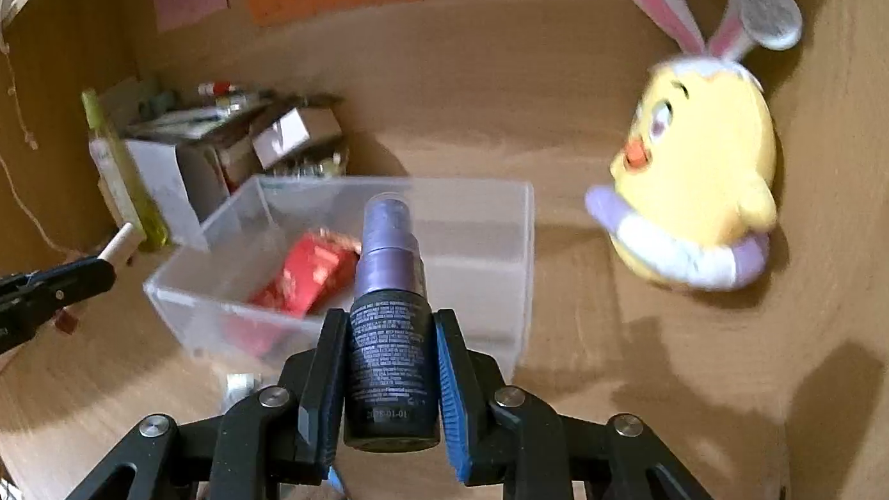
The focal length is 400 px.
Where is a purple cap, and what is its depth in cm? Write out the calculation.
Location: (392, 260)
Opposite edges: (361, 246), (417, 244)
Span in the image = sqrt((417 - 361)^2 + (246 - 244)^2) = 56 px
Actual span ≈ 1.9 cm
Depth = focal length * actual span / span in the image = 400 * 1.9 / 56 = 13.6 cm
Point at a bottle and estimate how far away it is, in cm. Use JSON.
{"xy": [114, 162], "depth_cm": 37.2}
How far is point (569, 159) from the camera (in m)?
0.369
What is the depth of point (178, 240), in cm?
44.9
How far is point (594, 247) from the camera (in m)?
0.322
